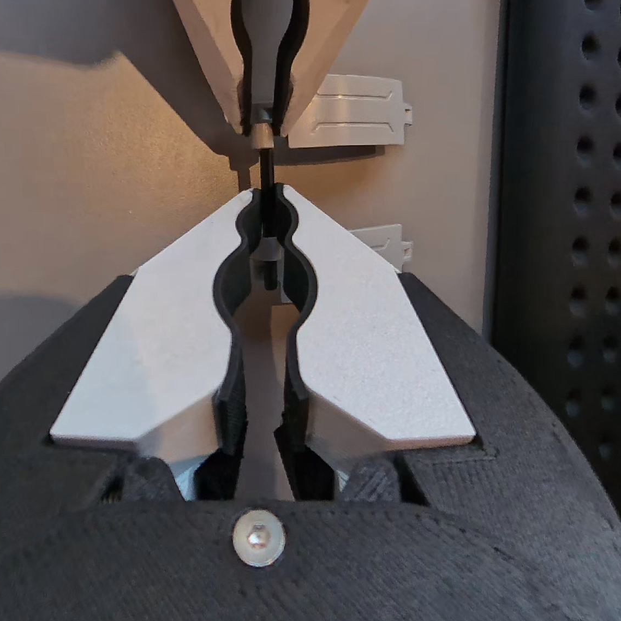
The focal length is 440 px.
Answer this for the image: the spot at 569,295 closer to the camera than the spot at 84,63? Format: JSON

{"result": false}

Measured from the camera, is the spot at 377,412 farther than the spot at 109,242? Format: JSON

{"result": false}

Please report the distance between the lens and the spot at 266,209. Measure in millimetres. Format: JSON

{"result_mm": 133}

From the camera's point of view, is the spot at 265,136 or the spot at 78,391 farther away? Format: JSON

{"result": "spot at 265,136"}

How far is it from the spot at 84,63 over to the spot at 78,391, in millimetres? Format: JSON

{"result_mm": 110}

